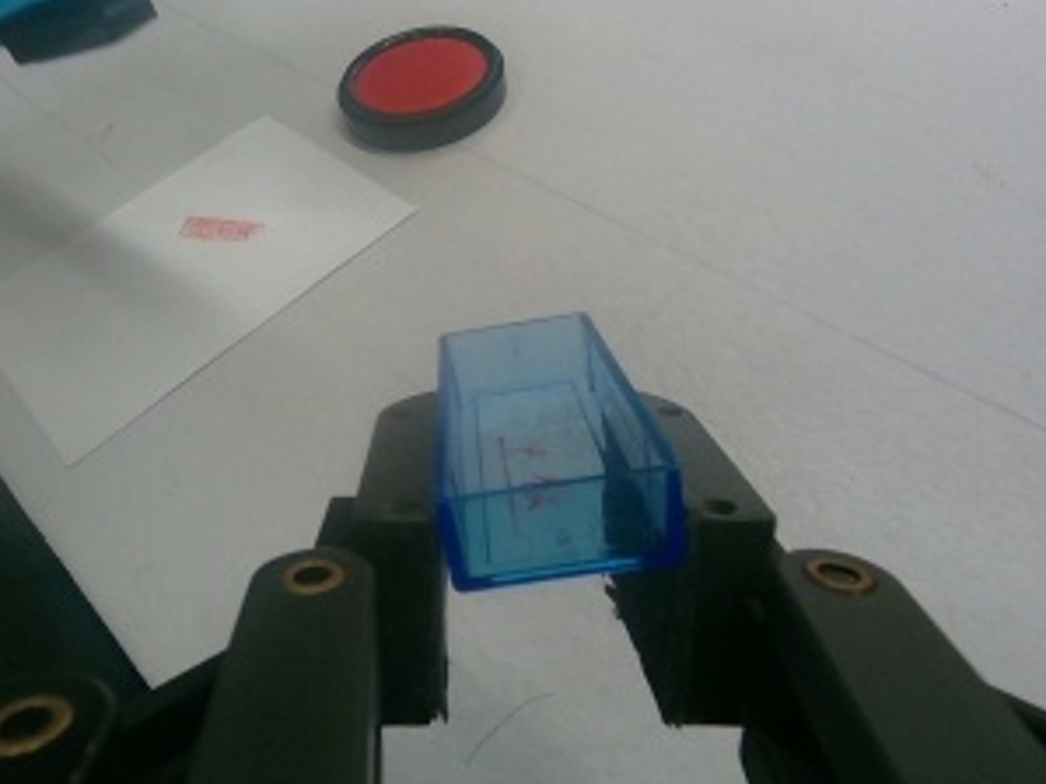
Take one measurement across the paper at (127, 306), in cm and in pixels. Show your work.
True size: about 14.4 cm
Opposite edges: (16, 388), (329, 159)
Size in the image = sqrt((329 - 16)^2 + (388 - 159)^2) = 388 px
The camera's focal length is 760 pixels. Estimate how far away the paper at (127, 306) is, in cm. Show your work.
Depth = focal length * true size / size in the image = 760 * 14.4 / 388 = 28.2 cm
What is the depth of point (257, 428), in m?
0.234
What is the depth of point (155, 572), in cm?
21.1
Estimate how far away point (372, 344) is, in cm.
24.4
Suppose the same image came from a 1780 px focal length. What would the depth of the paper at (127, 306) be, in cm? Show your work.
Depth = focal length * true size / size in the image = 1780 * 14.4 / 388 = 66.1 cm
